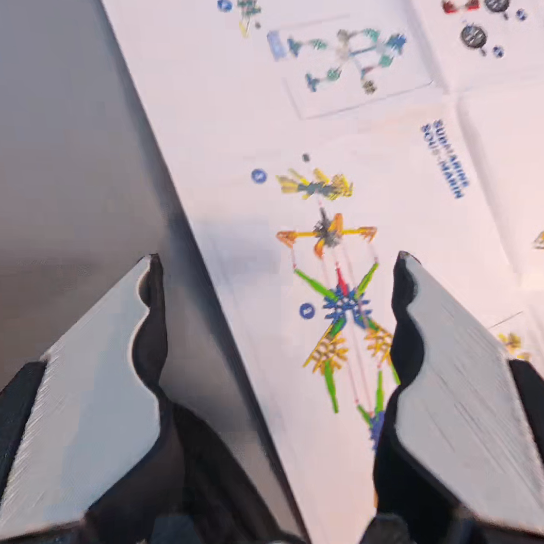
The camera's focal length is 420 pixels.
Question: What's the distance from my viewpoint to the spot at (x=384, y=400) in m?
Answer: 0.176 m.

Question: Compute the norm of the vector from the spot at (x=421, y=327) to the spot at (x=83, y=515). I need it in m.
Answer: 0.077 m.

Question: distance between the spot at (x=237, y=272) and the spot at (x=383, y=139) in m?
Answer: 0.098 m.

Question: How far away does the spot at (x=421, y=327) sit from the point where this was shot in m?
Answer: 0.097 m.

Question: Compute the norm of the vector from the spot at (x=312, y=336) to the spot at (x=384, y=400). I need it in m.
Answer: 0.043 m.

Question: does the spot at (x=83, y=515) sit further than 0.1 m away from the lens
Write 1 for yes and 0 for no.
Answer: 0

